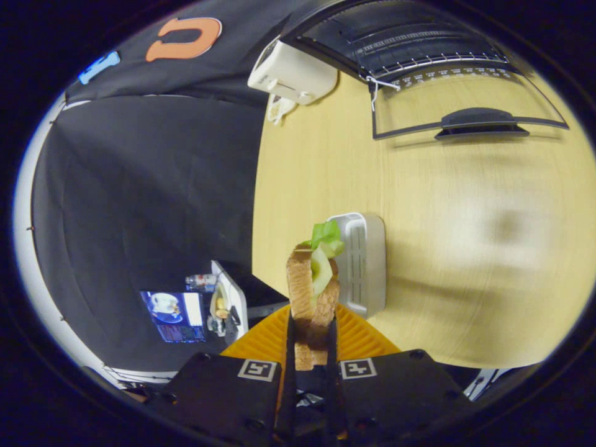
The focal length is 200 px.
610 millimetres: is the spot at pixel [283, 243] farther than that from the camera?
nope
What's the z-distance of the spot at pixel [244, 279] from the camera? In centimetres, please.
124.6 centimetres
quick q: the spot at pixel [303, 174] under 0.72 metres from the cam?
yep
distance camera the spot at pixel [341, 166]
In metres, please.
0.329 metres
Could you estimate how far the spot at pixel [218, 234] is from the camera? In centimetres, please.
107.8 centimetres
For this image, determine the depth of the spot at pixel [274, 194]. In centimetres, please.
53.2 centimetres
